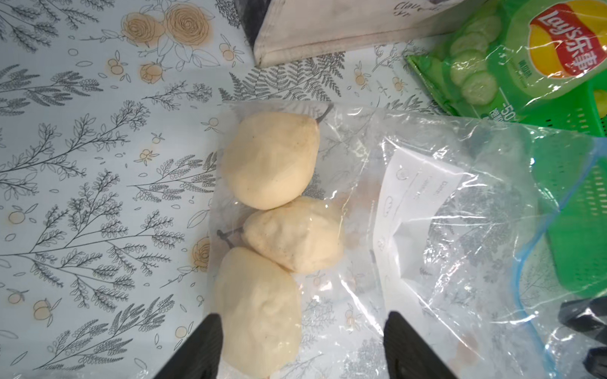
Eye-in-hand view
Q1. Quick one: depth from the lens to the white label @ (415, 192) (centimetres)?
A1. 18.9 centimeters.

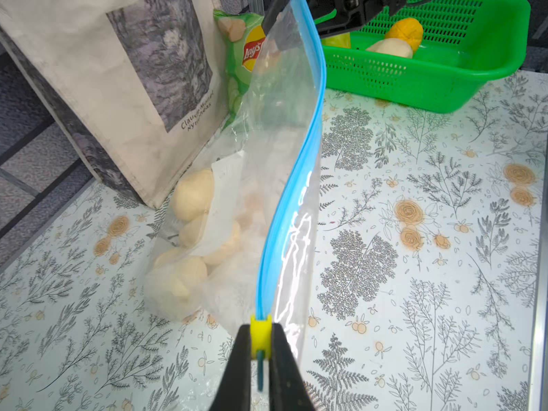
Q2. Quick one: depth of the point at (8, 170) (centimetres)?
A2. 36.0 centimeters.

